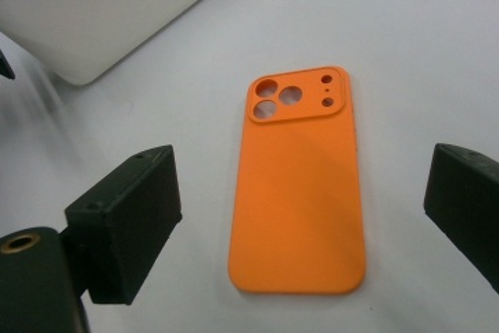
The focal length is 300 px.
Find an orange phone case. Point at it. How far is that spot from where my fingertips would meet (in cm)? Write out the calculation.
Where the fingertips would meet: pixel (304, 184), depth ≈ 11.2 cm
Orange phone case: pixel (297, 254), depth ≈ 16.0 cm
Ahead = object depth - fingertip depth = 16.0 - 11.2 = 4.8 cm
Right of the fingertips ≈ 0.0 cm
Down from the fingertips ≈ 4.0 cm
Straight-line distance = sqrt(ahead^2 + right^2 + down^2) = sqrt(4.8^2 + 0.0^2 + 4.0^2) = 6.2 cm
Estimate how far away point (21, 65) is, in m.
0.34
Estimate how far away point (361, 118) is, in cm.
20.3
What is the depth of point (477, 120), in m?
0.18
